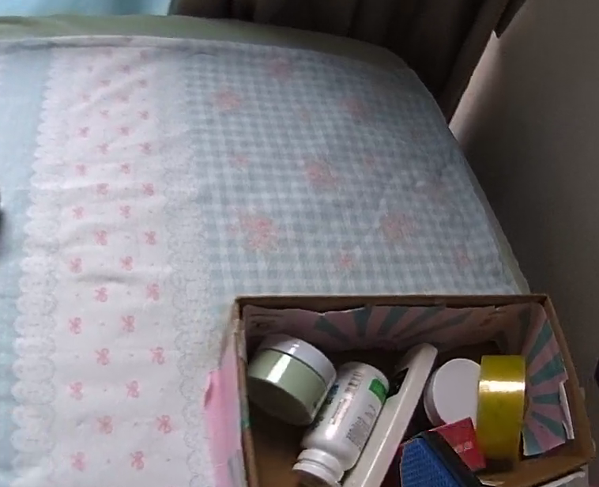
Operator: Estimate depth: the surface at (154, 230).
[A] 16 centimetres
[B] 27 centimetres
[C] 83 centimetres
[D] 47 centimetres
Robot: [D]
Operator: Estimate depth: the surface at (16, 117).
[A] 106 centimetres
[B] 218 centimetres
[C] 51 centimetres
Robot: [C]
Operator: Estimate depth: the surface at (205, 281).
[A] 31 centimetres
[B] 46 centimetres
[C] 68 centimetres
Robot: [B]
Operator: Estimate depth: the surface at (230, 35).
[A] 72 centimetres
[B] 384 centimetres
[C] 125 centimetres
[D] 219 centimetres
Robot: [A]
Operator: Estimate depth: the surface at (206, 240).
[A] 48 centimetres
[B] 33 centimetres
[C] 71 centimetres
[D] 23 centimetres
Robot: [A]
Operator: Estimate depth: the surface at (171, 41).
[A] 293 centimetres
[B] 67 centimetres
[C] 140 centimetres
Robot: [B]
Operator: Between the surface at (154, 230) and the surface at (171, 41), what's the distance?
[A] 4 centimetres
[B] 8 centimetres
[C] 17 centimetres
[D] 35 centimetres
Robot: [D]
